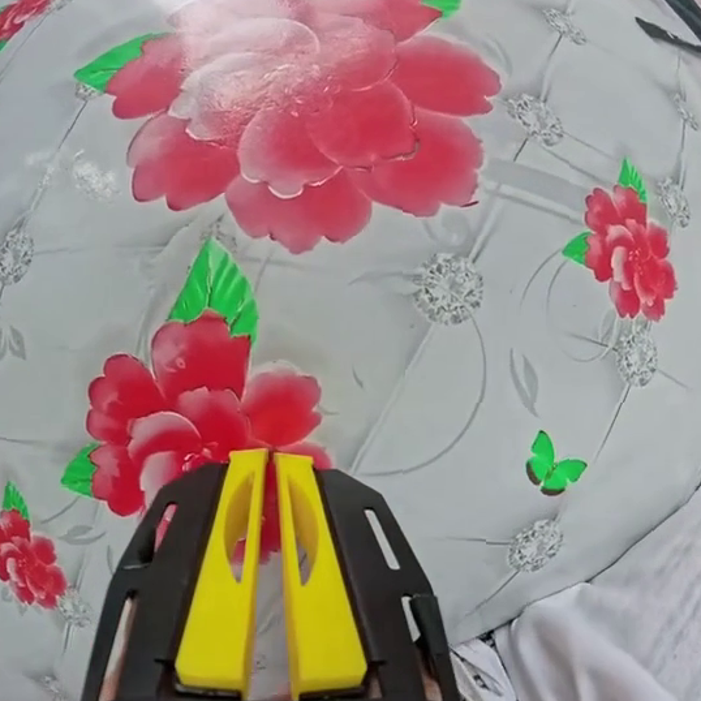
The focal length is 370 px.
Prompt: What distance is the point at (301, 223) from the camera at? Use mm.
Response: Roughly 172 mm.

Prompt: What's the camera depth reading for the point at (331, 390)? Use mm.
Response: Roughly 173 mm.

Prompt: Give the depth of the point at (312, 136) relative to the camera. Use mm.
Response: Roughly 173 mm.

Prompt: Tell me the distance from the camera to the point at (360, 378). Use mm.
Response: Roughly 174 mm.

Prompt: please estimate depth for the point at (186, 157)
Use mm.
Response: Roughly 167 mm.

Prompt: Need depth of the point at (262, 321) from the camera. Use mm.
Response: Roughly 171 mm.

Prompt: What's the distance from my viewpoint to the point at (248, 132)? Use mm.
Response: Roughly 170 mm.

